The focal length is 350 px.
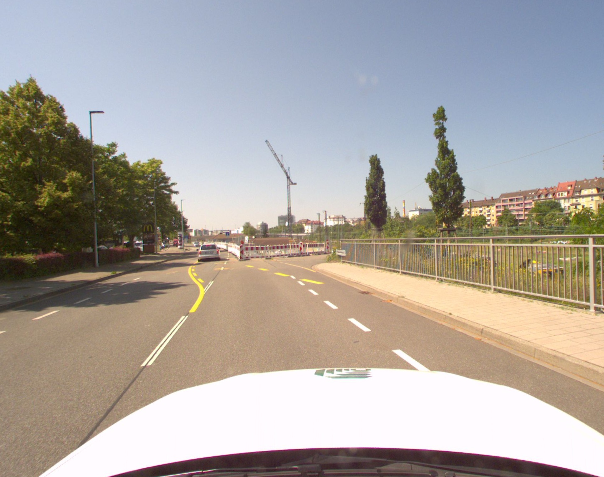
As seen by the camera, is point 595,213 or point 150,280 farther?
point 150,280

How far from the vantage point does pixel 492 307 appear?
243 inches

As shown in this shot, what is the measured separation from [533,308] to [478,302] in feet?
3.24

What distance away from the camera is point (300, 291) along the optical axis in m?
10.2

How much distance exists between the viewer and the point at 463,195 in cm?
1279

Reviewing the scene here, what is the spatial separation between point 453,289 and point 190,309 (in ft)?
20.7

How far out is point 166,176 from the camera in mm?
54298

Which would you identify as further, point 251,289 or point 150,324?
point 251,289

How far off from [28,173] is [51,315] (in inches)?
658

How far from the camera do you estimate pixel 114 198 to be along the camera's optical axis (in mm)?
27612

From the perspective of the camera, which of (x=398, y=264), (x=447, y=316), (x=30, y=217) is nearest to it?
(x=447, y=316)

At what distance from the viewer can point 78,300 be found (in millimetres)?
11077

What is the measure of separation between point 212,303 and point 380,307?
423 cm

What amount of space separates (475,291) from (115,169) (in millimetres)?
38374

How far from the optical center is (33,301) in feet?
36.7

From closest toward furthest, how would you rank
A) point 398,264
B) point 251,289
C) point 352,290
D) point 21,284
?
point 352,290
point 251,289
point 398,264
point 21,284

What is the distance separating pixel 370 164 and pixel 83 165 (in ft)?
60.3

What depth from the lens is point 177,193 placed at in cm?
5515

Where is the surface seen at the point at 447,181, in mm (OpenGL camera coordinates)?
(5581, 2132, -12612)

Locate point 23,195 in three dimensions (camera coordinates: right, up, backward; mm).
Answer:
(-14967, 2329, -20686)

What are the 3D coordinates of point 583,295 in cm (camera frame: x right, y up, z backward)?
(503, -101, -568)

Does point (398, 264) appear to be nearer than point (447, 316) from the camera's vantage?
No

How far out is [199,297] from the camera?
10.0 metres
